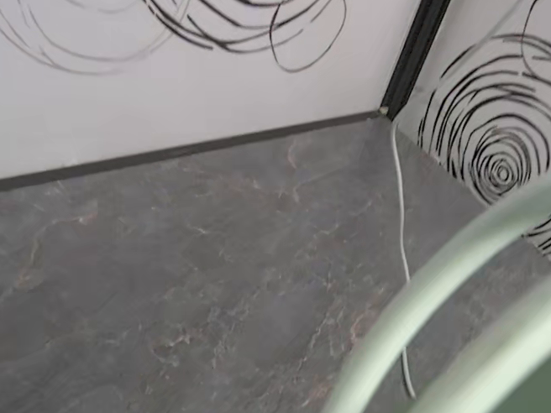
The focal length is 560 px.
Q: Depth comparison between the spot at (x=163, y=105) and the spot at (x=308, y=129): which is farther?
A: spot at (x=308, y=129)
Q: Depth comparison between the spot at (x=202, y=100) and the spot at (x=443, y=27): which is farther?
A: spot at (x=443, y=27)
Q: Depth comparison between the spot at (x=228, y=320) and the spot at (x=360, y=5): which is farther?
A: spot at (x=360, y=5)
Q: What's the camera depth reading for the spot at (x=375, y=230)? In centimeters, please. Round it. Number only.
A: 67
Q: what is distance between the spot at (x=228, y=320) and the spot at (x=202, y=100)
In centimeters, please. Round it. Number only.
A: 30
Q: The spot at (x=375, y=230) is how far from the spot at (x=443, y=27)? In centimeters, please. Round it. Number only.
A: 36
